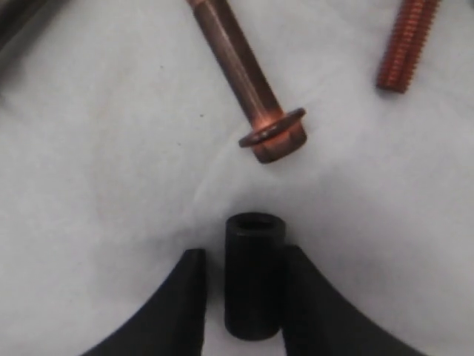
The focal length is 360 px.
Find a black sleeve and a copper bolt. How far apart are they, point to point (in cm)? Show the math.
Black sleeve: at (255, 285), depth ≈ 10.1 cm
Copper bolt: at (244, 70), depth ≈ 9.4 cm
Difference across the image ≈ 5.8 cm
Depth difference = 10.1 - 9.4 = 0.7 cm
Total distance = √(difference across the image² + depth difference²) = √(5.8² + 0.7²) = 5.8 cm
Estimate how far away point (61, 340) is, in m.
0.12
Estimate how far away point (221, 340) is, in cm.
12.3
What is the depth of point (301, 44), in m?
0.10
